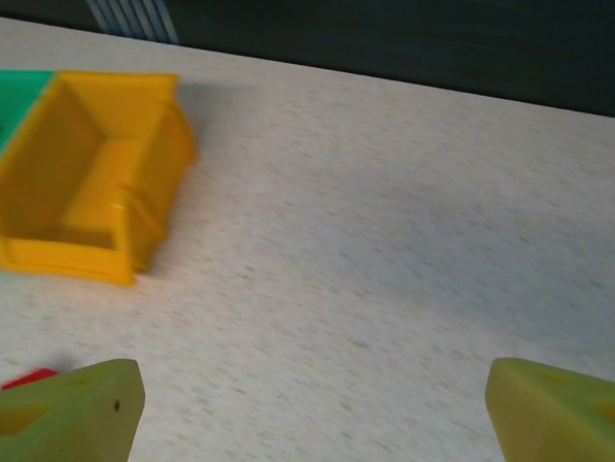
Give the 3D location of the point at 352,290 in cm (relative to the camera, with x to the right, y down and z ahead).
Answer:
(3.5, 4.6, 31.5)

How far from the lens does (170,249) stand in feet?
1.149

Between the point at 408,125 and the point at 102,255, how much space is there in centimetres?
29.7

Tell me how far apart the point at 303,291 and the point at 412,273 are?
0.285ft

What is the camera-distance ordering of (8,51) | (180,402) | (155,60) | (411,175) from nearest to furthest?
(180,402) → (411,175) → (155,60) → (8,51)

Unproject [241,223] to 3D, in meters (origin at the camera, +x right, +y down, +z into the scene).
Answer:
(-0.058, -0.007, 0.357)

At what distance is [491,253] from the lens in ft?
1.048

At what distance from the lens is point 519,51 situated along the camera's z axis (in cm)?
36.3

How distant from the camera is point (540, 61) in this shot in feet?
1.194

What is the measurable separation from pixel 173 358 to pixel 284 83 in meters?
0.306

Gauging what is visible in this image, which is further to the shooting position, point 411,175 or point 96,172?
point 96,172

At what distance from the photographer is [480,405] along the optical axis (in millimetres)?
266

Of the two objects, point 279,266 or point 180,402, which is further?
point 279,266

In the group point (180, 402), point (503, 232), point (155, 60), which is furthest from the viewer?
point (155, 60)

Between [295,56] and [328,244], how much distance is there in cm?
24.7

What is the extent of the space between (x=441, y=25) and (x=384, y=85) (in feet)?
0.262

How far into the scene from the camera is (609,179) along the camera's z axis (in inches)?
13.52

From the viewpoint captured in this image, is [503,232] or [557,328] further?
[503,232]

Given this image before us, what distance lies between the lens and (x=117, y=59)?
499 millimetres

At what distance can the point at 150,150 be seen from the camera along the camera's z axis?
0.320 m

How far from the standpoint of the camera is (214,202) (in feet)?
1.217

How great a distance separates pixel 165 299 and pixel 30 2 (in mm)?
508

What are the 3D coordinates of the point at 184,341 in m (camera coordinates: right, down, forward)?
(-0.093, 0.084, 0.307)
